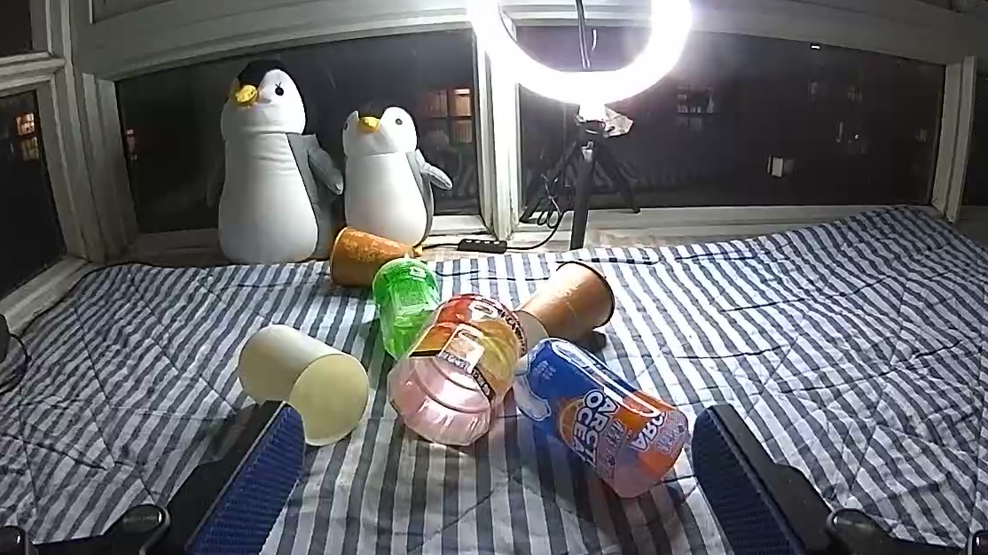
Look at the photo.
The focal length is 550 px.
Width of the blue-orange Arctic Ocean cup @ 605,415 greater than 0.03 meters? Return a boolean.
True
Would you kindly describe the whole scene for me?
Several cups and bottle-like containers are lying on a cloth-covered surface beside some windows, with two gripper fingers visible at the bottom. Two plush penguins and a glowing ring light stand behind them, and it is dark outside.
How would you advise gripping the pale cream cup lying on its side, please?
Please grip it gently around its sides so that the cup is not crushed.
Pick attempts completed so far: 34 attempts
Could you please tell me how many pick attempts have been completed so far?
So far, 34 attempts have been completed.
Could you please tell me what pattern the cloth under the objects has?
The cloth has a pattern of dark and white stripes.
